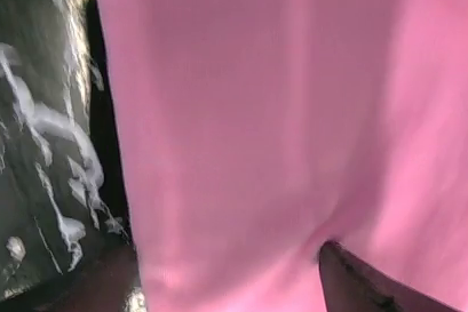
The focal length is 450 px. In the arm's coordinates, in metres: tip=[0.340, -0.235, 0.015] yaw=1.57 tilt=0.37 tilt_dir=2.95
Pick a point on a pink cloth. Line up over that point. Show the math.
Pink cloth: pixel (371, 82)
Where the gripper would land: (223, 252)
Offset right in the image ≈ 0.040 m
Offset up in the image ≈ 0.058 m
Image right, in the arm's axes = (cos(yaw), sin(yaw)) = (cos(1.57), sin(1.57)) = (0.001, 1.000)
Image up, in the arm's axes = (-sin(yaw), cos(yaw)) = (-1.000, 0.001)
Move = offset right × image right + offset up × image up = 0.040 × (0.001, 1.000) + 0.058 × (-1.000, 0.001) = (-0.058, 0.040) m
Goal = tip + move = (0.340, -0.235) + (-0.058, 0.040) = (0.282, -0.195) m
Distance to move = √((-0.058)² + 0.040²) = 0.070 m
Lined up before moving (within 0.02 m)? 0.070 ≥ 0.02, so no
